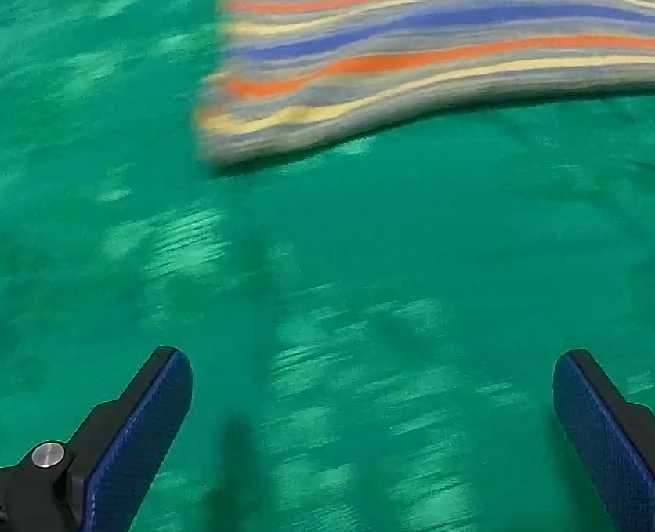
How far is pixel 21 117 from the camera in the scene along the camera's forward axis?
0.268 m

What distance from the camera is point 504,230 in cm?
16.4

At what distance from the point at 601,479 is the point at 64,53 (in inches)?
16.08

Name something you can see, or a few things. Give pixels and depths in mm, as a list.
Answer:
- small striped knit garment (471, 38): 226 mm
- green bedspread (377, 249): 168 mm

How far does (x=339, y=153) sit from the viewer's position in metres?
0.199

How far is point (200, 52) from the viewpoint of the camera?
0.270 metres

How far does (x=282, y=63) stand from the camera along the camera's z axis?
23.5 cm

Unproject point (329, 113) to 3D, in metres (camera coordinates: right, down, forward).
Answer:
(0.000, -0.069, 0.210)

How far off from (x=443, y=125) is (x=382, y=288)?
8.6 centimetres

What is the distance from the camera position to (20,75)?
30.9cm

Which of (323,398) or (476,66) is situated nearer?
(323,398)

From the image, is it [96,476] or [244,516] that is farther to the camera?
[244,516]

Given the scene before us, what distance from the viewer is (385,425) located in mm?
133

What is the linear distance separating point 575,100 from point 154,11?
0.310 meters

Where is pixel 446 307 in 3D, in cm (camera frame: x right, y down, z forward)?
(3.8, 1.4, 15.1)

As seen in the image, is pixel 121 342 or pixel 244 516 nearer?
pixel 244 516

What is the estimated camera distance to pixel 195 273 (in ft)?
0.570

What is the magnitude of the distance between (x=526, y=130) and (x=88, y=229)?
0.652 ft
